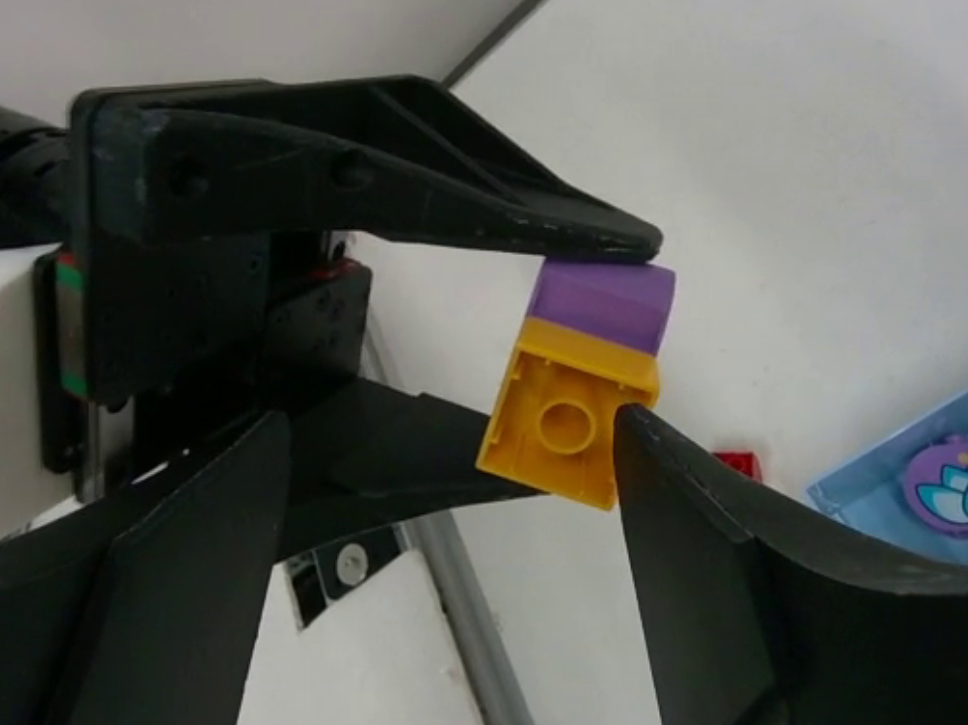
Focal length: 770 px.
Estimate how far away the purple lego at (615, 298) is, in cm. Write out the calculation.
Real size ≈ 3.1 cm
Opposite edges: (538, 276), (667, 314)
Apparent size = √((667 - 538)² + (314 - 276)²) = 134 px
Depth = focal length × real size / apparent size = 770 × 3.1 / 134 = 17.8 cm
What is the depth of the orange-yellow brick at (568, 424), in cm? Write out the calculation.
Real size ≈ 3.5 cm
Opposite edges: (546, 490), (597, 338)
Apparent size = √((597 - 546)² + (490 - 338)²) = 160 px
Depth = focal length × real size / apparent size = 770 × 3.5 / 160 = 16.8 cm
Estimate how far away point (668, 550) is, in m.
0.108
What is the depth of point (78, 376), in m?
0.148
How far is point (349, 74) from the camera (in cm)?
72.8
